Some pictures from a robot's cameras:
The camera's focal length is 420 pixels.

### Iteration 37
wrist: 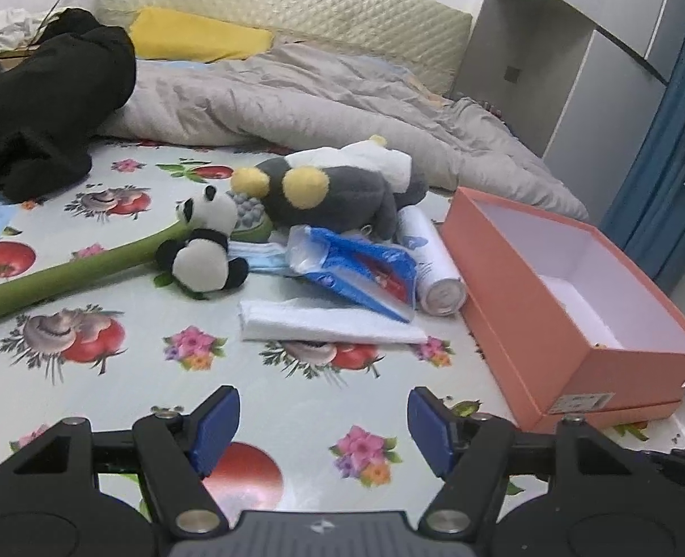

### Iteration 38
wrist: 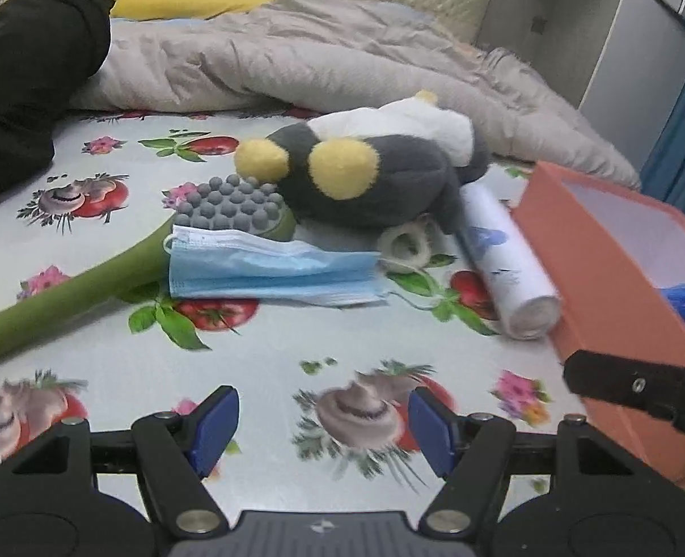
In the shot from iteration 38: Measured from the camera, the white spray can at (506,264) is 37.7 centimeters away.
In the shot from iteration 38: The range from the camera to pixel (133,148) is 47.1 centimeters.
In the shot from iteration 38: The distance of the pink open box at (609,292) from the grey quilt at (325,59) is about 52.7 centimeters.
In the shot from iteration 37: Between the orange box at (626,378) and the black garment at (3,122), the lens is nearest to the orange box.
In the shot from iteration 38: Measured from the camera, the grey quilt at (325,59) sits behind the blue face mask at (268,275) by 26.9 centimeters.
